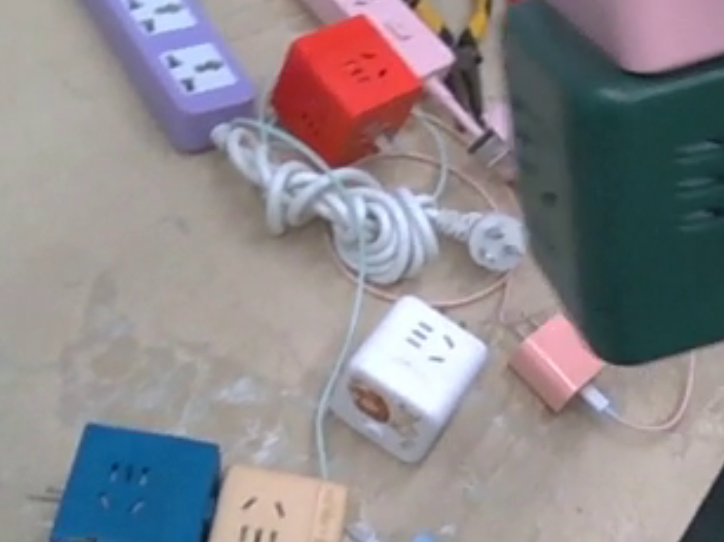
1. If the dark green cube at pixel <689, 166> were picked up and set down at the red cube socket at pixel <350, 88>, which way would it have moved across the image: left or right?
left
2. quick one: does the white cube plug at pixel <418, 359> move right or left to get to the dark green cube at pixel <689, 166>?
right
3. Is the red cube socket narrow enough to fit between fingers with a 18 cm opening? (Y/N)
Y
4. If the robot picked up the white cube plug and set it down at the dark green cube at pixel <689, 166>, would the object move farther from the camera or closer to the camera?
closer
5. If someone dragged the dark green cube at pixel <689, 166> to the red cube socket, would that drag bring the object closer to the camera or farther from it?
farther
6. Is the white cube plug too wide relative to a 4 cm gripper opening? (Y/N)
Y
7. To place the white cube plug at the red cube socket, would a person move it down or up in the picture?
up
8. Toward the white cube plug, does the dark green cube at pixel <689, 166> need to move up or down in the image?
down
